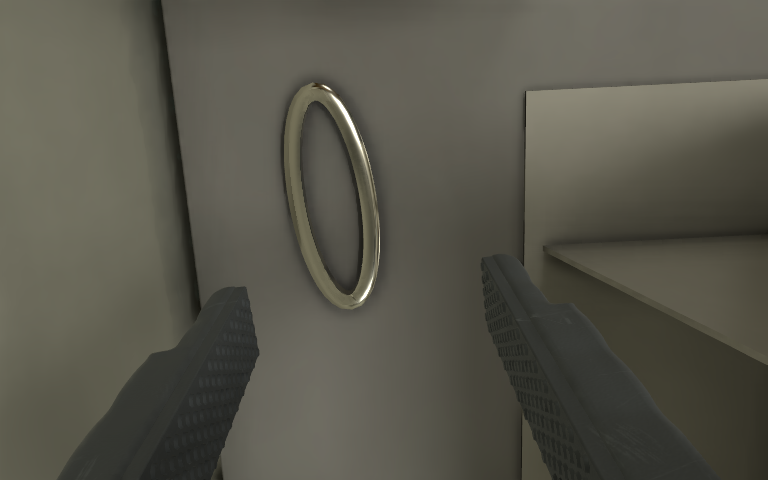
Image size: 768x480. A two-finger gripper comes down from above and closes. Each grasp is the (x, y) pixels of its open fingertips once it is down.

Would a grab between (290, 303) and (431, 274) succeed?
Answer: No

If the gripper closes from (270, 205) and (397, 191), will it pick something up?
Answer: Yes

